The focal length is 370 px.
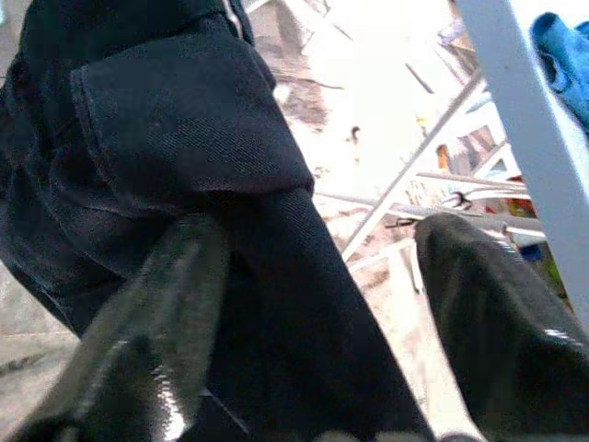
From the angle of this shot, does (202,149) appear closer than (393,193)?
Yes

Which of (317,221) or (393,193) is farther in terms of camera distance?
(393,193)

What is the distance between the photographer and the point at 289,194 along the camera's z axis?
10.5 centimetres

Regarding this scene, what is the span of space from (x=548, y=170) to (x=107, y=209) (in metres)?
0.355

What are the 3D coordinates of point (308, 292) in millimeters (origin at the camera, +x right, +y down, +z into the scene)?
(4, 20, 94)

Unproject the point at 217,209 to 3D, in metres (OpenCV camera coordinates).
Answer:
(-0.019, -0.001, 0.097)

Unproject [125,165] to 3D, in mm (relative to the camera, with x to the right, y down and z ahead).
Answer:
(-40, -12, 90)

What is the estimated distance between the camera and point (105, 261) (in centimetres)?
11.8

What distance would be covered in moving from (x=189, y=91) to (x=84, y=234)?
0.194 ft

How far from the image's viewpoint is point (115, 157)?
0.295 ft

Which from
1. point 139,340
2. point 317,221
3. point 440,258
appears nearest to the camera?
point 139,340

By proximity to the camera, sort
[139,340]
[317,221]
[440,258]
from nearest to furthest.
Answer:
[139,340] < [440,258] < [317,221]

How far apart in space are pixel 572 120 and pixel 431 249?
0.317 meters

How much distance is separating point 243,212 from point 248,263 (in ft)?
0.048

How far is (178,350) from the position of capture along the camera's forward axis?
0.207ft

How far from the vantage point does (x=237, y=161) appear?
0.304 ft

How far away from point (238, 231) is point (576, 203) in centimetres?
33.4

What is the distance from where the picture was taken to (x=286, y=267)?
9.6 cm

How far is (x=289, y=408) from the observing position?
0.324 ft

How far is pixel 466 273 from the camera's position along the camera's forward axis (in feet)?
0.241

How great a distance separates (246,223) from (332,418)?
5.2cm

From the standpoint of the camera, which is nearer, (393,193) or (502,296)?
(502,296)

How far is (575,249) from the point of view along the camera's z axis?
0.322 meters
